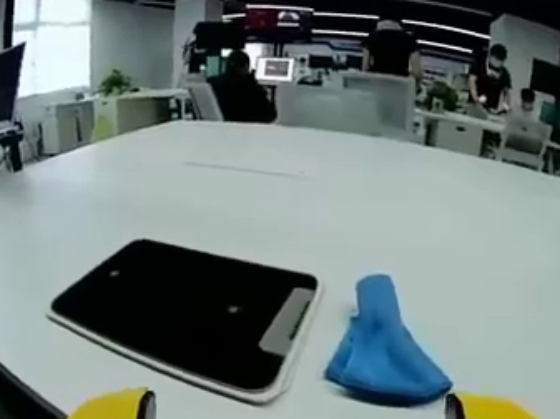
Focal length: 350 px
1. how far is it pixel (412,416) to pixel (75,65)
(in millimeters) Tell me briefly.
Pixel (412,416) and pixel (75,65) are 6259 mm apart.
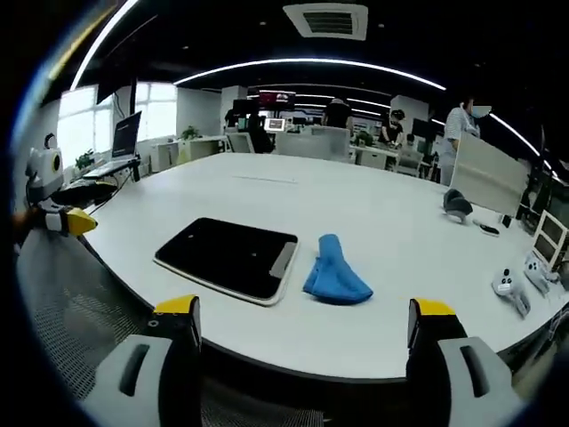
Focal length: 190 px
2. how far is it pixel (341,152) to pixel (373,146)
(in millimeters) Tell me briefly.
Pixel (341,152) and pixel (373,146) are 1872 mm apart.
